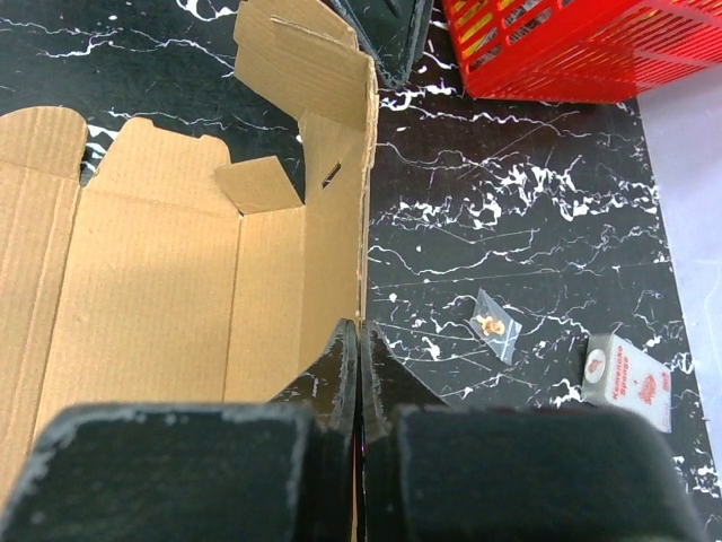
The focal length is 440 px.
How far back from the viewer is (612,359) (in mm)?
424

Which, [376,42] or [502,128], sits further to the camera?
[502,128]

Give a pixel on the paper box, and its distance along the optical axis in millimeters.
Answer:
(159, 283), 246 millimeters

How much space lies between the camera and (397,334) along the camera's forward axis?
0.337 m

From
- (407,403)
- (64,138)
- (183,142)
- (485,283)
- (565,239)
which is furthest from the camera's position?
(565,239)

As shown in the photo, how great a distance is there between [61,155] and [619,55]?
1.348 ft

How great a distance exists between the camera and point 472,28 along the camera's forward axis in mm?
384

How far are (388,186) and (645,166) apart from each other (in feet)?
1.372

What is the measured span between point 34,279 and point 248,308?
108 millimetres

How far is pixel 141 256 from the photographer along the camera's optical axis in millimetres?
245

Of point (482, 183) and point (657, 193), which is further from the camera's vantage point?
point (657, 193)

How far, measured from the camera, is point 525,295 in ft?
1.366

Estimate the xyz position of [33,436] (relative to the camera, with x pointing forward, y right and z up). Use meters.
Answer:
(0.209, -0.159, -0.077)

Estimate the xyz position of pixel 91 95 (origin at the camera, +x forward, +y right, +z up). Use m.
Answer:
(0.255, -0.160, 0.105)

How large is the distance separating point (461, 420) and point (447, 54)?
44.4 centimetres

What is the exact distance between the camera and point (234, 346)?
258mm

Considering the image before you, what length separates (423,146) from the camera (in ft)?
1.249

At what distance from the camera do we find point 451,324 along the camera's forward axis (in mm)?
365
